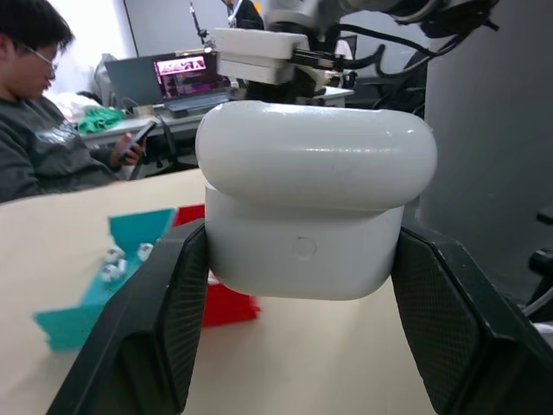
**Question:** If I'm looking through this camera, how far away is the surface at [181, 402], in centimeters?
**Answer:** The camera is 7.0 centimeters from the surface at [181, 402].

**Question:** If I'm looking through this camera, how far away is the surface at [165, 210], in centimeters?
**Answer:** The camera is 38.9 centimeters from the surface at [165, 210].

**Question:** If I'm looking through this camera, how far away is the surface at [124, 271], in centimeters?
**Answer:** The camera is 34.0 centimeters from the surface at [124, 271].

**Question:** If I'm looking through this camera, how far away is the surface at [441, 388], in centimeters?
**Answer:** The camera is 6.8 centimeters from the surface at [441, 388].

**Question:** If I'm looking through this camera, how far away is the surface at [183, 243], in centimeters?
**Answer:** The camera is 8.1 centimeters from the surface at [183, 243].

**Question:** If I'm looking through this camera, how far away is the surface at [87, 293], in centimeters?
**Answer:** The camera is 34.7 centimeters from the surface at [87, 293].

